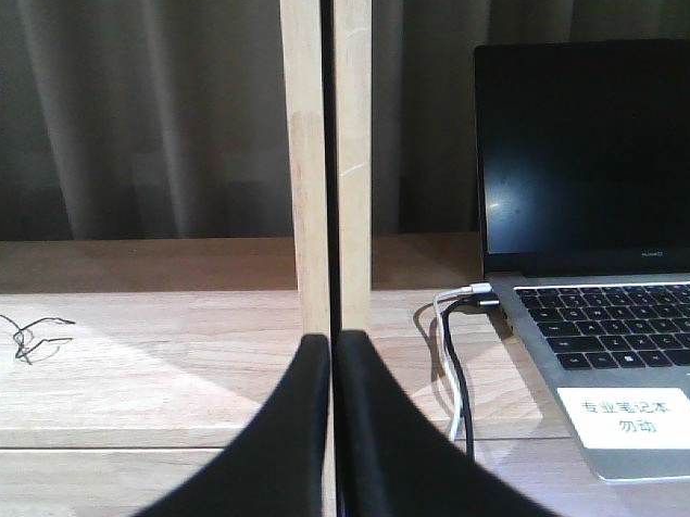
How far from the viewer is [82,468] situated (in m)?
0.355

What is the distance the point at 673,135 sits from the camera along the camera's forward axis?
1.636 feet

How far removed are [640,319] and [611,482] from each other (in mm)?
168

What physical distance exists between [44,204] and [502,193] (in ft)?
1.789

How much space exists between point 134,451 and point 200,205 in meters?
0.373

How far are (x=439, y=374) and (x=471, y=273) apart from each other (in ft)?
0.545

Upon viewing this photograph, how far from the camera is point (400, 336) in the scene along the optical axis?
431 mm

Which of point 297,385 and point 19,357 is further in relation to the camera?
point 19,357

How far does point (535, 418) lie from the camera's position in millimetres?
348

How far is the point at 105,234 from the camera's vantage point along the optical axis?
679mm

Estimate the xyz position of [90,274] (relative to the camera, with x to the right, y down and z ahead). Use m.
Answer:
(-0.258, 0.016, 0.545)

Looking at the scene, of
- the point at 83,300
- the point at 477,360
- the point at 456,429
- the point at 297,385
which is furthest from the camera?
the point at 83,300

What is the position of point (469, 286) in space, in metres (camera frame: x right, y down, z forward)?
(0.116, 0.026, 0.505)

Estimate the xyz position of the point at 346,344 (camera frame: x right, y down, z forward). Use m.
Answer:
(0.000, 0.017, 0.109)

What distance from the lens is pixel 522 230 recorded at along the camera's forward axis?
19.57 inches

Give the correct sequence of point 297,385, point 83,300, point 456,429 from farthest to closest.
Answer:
point 83,300
point 456,429
point 297,385

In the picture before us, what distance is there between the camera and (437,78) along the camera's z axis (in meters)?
0.612

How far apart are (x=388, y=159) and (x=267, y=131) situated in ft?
0.488

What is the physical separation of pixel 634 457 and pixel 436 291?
0.713 ft

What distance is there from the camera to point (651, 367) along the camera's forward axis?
372mm

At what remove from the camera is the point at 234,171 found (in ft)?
2.148

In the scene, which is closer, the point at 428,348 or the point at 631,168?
the point at 428,348

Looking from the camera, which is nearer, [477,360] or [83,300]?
[477,360]
